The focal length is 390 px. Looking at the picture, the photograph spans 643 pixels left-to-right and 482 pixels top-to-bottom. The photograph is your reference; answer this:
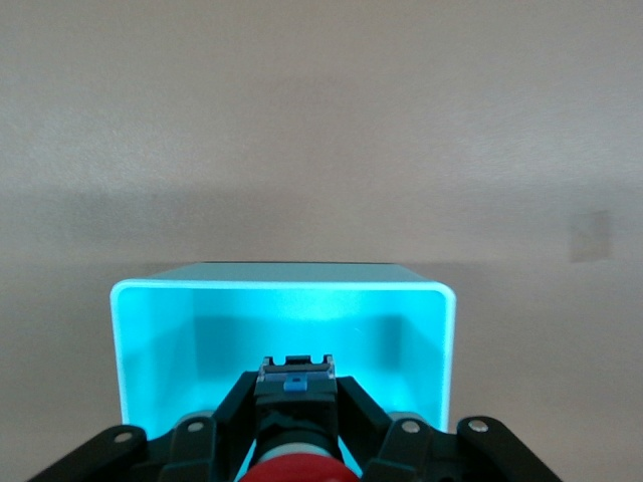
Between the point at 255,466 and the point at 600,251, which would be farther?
the point at 600,251

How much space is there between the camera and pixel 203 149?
0.720 feet

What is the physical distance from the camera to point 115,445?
104mm

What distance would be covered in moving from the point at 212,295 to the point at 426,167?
0.478ft

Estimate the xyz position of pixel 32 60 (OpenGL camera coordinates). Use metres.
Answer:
(-0.161, 0.102, -0.213)

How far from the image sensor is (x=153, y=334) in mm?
190

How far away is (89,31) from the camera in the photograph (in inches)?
8.26

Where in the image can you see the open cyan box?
[281, 288]

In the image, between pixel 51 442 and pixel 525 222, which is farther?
pixel 51 442

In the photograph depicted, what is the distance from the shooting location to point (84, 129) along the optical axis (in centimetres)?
21.8

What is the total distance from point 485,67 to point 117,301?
0.217 meters

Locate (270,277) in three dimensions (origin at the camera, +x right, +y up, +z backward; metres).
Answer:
(-0.024, -0.014, -0.172)

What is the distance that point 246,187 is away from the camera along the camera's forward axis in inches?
8.76

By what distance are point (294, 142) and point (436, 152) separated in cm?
8.0

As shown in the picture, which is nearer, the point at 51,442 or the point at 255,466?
the point at 255,466

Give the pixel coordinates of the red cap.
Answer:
(296, 469)

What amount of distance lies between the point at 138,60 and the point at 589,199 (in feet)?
0.871

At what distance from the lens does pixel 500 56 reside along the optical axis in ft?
0.688

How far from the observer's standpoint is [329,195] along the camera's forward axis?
0.223 meters
